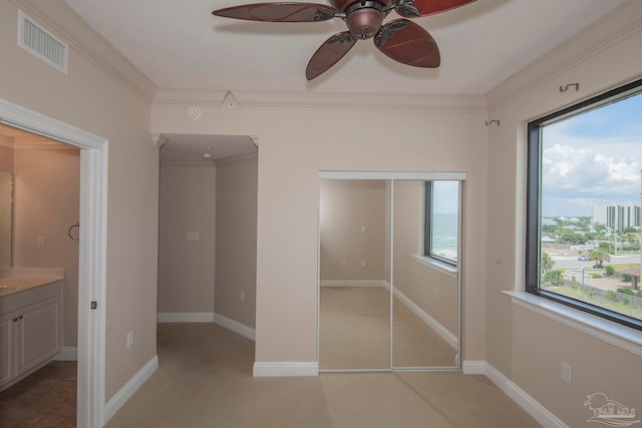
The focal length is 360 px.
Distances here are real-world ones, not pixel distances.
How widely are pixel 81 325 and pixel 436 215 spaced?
3045 mm

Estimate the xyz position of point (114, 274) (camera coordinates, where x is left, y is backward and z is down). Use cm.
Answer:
(154, -272, 45)

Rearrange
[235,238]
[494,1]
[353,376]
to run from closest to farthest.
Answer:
[494,1] → [353,376] → [235,238]

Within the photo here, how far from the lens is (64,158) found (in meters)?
3.65

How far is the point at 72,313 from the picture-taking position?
3.67 meters

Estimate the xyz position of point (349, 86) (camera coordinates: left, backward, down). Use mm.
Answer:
(-251, -3197, -1118)

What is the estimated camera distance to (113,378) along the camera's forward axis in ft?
9.00

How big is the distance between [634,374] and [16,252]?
5.06m

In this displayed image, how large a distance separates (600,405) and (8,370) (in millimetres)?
4315

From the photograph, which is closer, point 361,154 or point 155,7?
point 155,7

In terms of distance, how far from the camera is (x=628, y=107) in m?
2.14

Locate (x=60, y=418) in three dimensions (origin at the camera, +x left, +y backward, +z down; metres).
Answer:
(1.90, -2.67, 1.50)

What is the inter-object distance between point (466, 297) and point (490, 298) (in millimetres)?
202

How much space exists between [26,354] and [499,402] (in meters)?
4.03

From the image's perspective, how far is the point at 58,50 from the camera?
205 centimetres

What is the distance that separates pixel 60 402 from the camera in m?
2.87

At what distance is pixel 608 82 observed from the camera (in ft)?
6.97

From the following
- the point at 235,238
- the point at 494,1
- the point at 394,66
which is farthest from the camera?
the point at 235,238

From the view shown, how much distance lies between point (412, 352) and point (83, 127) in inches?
129

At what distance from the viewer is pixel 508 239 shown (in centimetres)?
312

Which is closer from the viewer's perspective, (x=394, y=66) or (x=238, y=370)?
(x=394, y=66)

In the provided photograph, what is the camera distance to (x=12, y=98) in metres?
1.72

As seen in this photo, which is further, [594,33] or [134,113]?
[134,113]
